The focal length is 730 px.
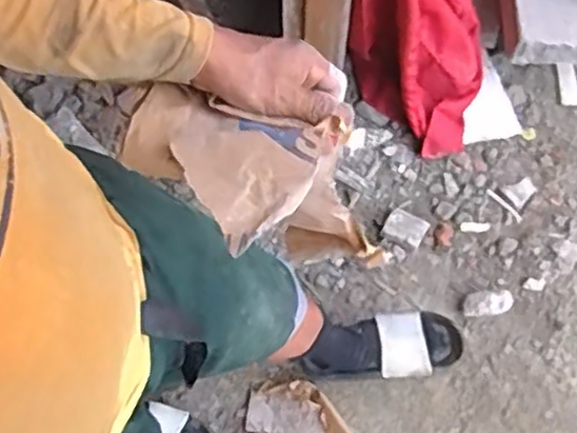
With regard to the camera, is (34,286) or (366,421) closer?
(34,286)

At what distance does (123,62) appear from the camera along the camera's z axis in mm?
496

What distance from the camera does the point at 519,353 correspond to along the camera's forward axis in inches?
52.08

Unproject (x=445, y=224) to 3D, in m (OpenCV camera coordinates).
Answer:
(0.292, 0.015, 1.376)

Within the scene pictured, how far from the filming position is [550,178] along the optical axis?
1.411 metres

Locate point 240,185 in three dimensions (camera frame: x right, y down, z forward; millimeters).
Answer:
(-32, -21, 484)

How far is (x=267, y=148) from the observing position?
482 millimetres

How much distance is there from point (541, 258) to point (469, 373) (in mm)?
255

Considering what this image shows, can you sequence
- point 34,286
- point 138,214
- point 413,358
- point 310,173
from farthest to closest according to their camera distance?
point 413,358 → point 138,214 → point 310,173 → point 34,286

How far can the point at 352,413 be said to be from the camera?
126.1 centimetres

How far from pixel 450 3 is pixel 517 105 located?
0.279 meters

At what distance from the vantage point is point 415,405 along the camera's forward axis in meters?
1.273

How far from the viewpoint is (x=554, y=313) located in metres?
1.341

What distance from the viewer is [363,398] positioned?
4.180 ft

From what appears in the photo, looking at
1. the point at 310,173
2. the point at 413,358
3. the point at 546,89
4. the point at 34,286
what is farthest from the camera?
the point at 546,89

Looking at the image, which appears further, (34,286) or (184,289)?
(184,289)

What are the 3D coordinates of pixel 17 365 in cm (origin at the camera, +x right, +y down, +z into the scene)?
(-12.3, 6.7, 33.1)

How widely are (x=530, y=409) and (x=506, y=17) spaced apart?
2.360 ft

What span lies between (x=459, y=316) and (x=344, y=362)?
0.270 m

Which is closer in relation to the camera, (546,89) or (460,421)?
(460,421)

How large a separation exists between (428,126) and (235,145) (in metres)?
0.957

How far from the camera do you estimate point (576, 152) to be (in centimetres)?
142.7

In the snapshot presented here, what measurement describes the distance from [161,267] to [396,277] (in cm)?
79.5
